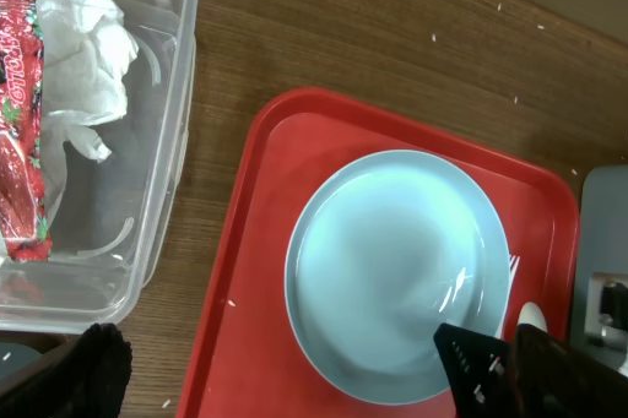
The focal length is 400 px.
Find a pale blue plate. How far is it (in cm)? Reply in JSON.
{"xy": [399, 256], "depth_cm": 30.9}
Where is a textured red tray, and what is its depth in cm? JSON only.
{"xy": [254, 383], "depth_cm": 27.6}
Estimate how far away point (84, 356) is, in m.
0.079
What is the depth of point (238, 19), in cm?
28.7
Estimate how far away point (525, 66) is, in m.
0.361
